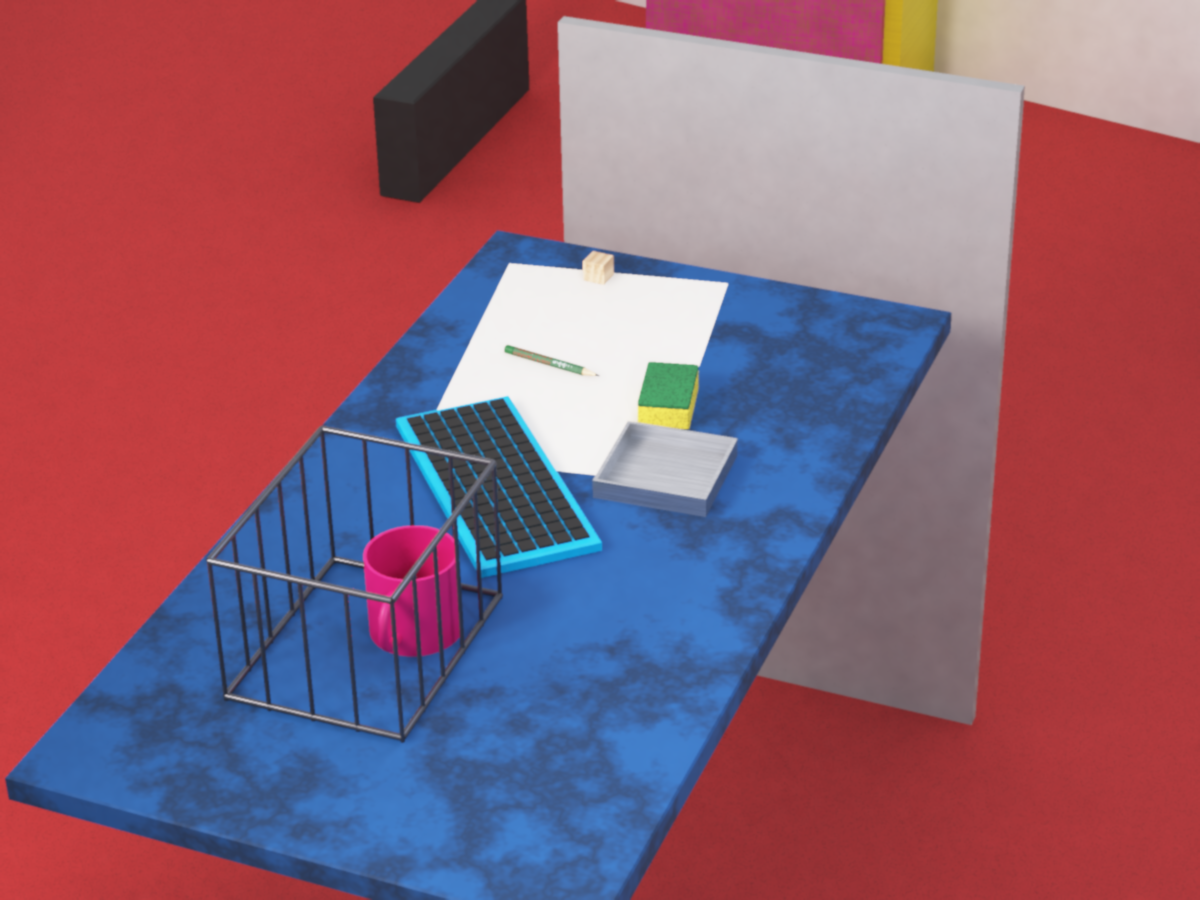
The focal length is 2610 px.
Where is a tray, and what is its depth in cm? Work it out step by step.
Pixel: (665, 468)
Opposite edges: (606, 457), (725, 478)
Span in pixels = √((725 - 606)² + (478 - 457)²) = 121 px
Real span ≈ 13.4 cm
Depth = focal length × real span / span in pixels = 2610 × 13.4 / 121 = 289.0 cm
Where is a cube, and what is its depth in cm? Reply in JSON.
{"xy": [598, 268], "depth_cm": 310.2}
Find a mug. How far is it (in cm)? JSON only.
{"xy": [387, 574], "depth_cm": 256.0}
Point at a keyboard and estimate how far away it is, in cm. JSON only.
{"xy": [523, 485], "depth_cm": 272.9}
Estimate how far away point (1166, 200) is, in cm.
495.0
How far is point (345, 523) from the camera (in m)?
2.707
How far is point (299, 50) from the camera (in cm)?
558.7
